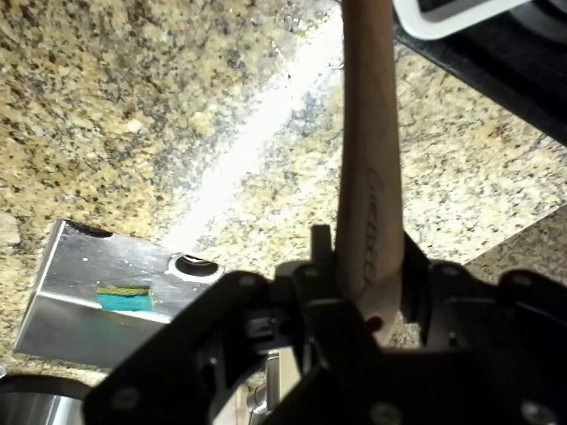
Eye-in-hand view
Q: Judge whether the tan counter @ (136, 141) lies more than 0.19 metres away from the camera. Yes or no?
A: yes
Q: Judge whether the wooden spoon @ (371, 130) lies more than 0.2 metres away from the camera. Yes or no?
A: no
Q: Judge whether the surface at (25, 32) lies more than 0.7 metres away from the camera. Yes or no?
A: no
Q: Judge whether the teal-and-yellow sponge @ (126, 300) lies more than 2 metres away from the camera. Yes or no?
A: no
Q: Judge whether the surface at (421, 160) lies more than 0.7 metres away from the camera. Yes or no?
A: no
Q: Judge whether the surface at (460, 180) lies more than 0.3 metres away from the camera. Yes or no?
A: yes
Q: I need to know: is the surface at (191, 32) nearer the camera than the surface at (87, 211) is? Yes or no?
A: yes
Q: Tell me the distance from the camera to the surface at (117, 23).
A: Roughly 0.339 metres.
